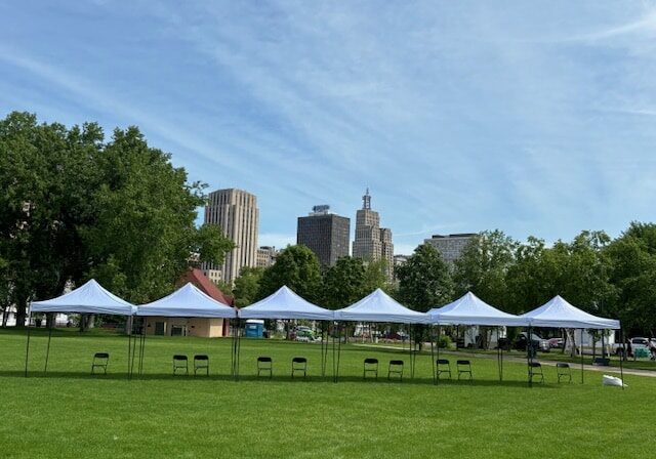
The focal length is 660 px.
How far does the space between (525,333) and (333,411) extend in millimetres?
53299

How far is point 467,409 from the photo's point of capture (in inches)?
596

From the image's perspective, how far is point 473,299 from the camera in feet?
78.1

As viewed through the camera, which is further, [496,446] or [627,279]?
[627,279]

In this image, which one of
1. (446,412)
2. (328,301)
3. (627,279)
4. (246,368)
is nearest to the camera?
(446,412)

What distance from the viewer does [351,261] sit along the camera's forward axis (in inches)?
2712

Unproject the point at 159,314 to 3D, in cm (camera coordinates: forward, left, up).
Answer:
(2041, 521, -261)

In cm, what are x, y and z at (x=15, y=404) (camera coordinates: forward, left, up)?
(1320, 624, -349)

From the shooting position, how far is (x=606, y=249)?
49656 mm

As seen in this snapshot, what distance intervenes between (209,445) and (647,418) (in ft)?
32.7

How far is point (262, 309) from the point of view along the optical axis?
69.2 feet

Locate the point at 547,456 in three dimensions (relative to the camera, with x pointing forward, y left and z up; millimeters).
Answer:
(10070, -3351, -3460)

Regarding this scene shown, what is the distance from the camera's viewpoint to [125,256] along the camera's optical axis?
49250 mm

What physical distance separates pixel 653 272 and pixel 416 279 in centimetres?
1882

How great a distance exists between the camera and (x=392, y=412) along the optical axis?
559 inches

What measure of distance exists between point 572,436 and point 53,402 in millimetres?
10233

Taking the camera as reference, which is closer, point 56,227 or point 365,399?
point 365,399

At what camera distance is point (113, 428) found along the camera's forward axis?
1096 cm

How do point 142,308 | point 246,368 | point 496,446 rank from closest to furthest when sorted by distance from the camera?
point 496,446, point 142,308, point 246,368

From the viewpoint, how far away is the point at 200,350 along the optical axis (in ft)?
115

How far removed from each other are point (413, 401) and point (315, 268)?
57.7 metres

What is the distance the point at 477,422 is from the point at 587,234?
42421 millimetres

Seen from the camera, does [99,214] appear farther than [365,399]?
Yes
